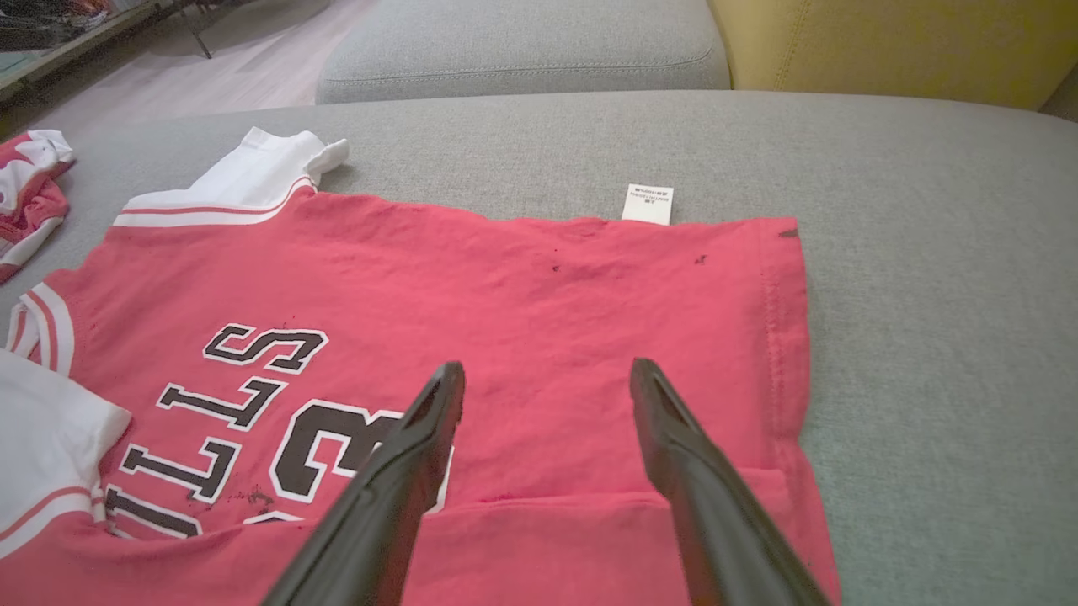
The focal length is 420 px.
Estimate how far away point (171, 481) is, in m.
0.16
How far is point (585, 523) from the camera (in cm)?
13.2
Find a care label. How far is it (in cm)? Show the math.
Location: (648, 204)
Opposite edges: (625, 201), (671, 207)
Apparent size = √((671 - 625)² + (207 - 201)²) = 46 px
True size ≈ 2.6 cm
Depth = focal length × true size / apparent size = 420 × 2.6 / 46 = 23.7 cm
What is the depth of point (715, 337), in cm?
17.1
